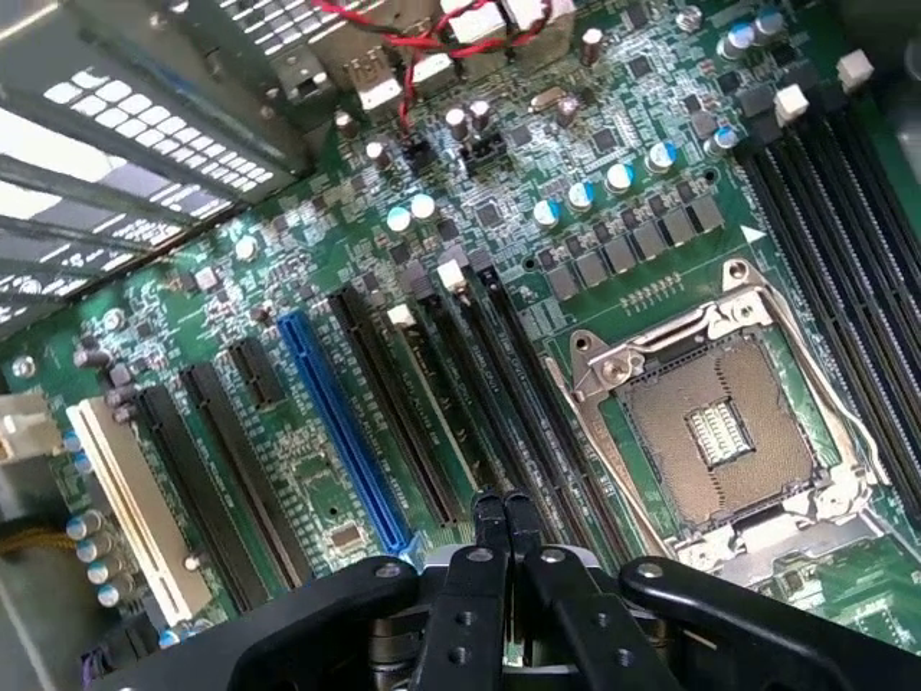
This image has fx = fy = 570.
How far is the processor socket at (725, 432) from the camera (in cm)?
18.6
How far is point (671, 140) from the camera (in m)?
0.19
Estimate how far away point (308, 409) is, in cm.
20.6
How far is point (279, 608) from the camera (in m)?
0.09
